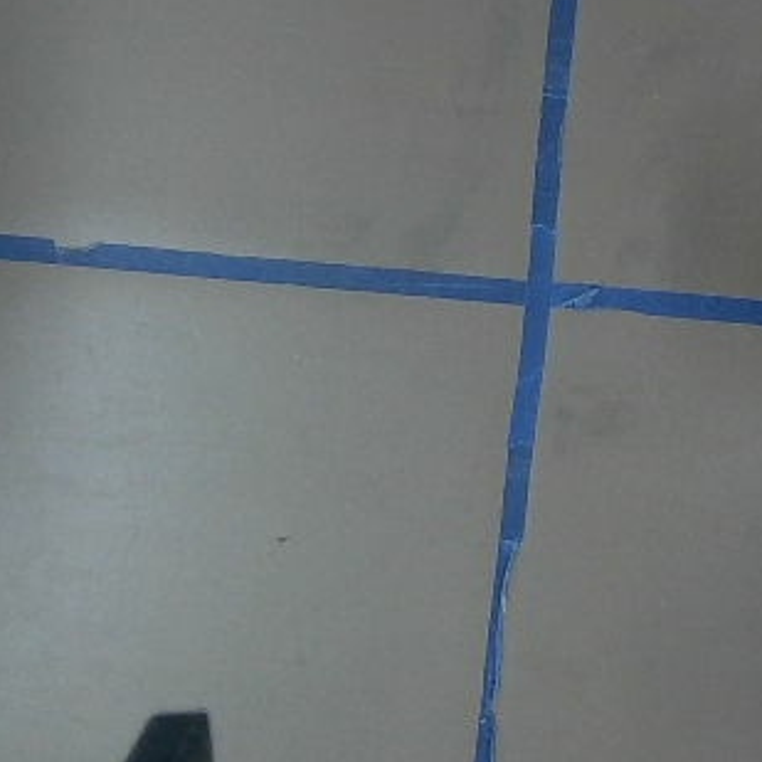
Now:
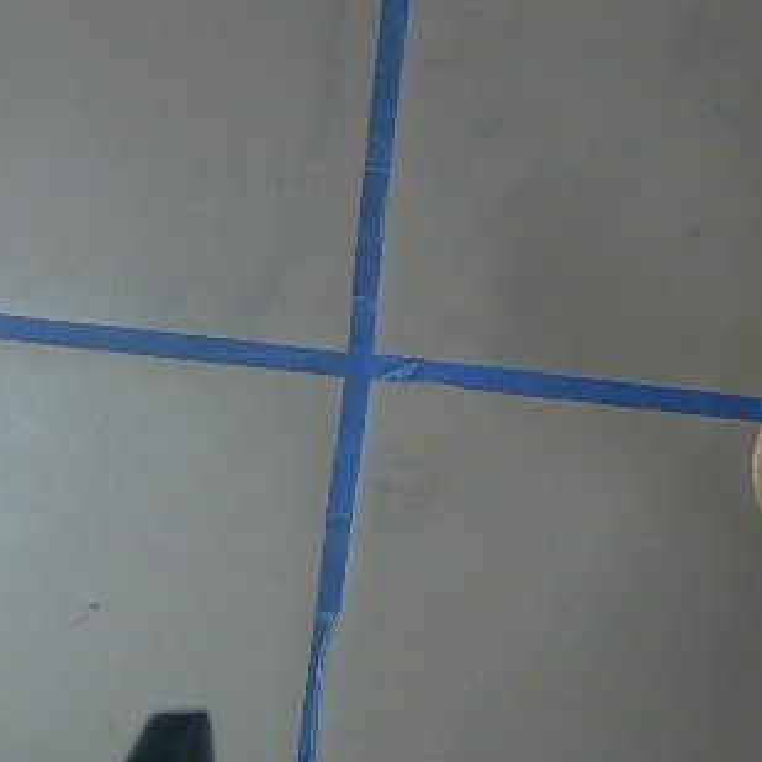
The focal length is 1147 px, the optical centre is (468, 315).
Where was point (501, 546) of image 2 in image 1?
[682, 471]
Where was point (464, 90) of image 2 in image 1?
[640, 14]
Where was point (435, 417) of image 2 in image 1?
[614, 343]
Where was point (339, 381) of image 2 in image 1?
[518, 309]
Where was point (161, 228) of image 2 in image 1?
[343, 161]
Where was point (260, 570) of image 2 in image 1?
[443, 500]
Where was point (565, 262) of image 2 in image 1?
[743, 184]
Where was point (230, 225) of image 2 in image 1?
[411, 157]
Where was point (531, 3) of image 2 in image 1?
out of view
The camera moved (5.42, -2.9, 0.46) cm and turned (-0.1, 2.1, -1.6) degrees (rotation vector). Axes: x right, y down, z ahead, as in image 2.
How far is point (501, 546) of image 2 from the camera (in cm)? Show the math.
Match in image 1: (682, 471)
Lens distortion: small
With the camera's turn undone = (682, 471) rotated by (0.1, -2.1, 1.6) degrees = (634, 473)
Parallax in x = 634 - 501 = 133 px
Pixels from centre = 634 - 468 = 166 px
Depth = (focal length * move right - pixels from centre * move ahead) / parallax = (1147 * 5.42 - 166 * 0.46) / 133 = (6216.74 - 76.36) / 133 = 6140.38 / 133 = 46.2 cm
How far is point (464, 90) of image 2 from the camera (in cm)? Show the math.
Match in image 1: (640, 14)
Lens distortion: small
With the camera's turn undone = (640, 14) rotated by (0.1, -2.1, 1.6) degrees = (606, 18)
Parallax in x = 606 - 464 = 142 px
Pixels from centre = 606 - 468 = 138 px
Depth = (focal length * move right - pixels from centre * move ahead) / parallax = (1147 * 5.42 - 138 * 0.46) / 142 = (6216.74 - 63.48) / 142 = 6153.26 / 142 = 43.3 cm
